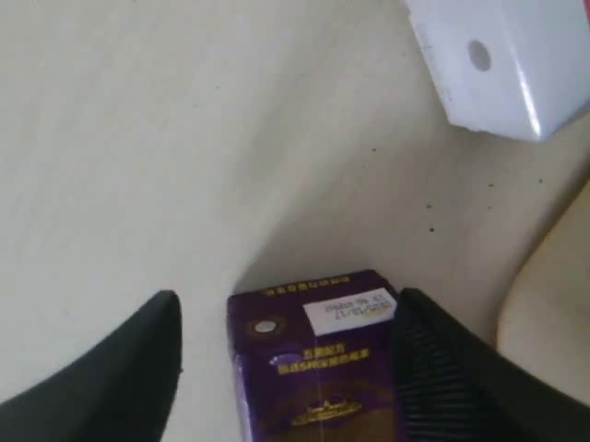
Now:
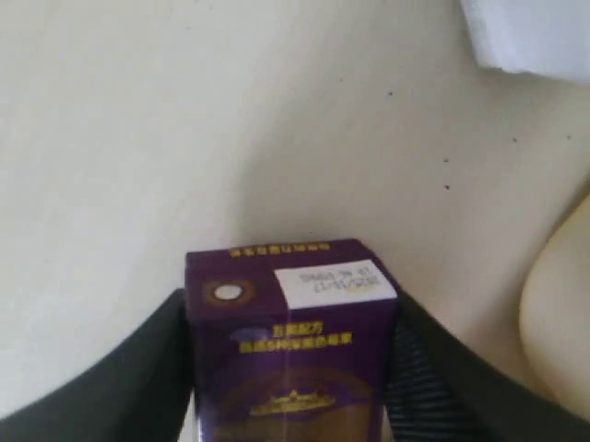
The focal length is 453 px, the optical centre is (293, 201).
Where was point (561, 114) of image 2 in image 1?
[530, 161]
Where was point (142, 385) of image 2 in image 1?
on the gripper
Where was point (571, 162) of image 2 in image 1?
[543, 201]
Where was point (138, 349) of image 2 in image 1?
on the gripper
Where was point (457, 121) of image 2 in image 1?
[439, 170]
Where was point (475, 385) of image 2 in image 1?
on the gripper
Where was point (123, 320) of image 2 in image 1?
hidden
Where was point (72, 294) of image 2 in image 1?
hidden
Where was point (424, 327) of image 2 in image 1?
on the gripper
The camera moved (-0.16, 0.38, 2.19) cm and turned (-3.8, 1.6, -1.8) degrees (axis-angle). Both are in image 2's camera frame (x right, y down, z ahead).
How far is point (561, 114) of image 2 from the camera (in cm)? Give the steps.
In image 1: (530, 161)
Lens distortion: small
Without the rotation = (530, 161) rotated by (3.8, -1.6, 1.8) degrees = (517, 139)
Shift in x = 517 - 561 = -44 px
Pixels from centre = 517 - 293 = 224 px
Depth = (focal length * move right - pixels from centre * move ahead) / shift = (453 * (-0.16) - 224 * 2.19) / (-44) = (-72.48 - 490.56) / (-44) = -563.04 / (-44) = 12.8 cm
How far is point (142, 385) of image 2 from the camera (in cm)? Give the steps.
In image 1: it moves with the camera, so can't triangulate
Estimated depth: about 7.7 cm
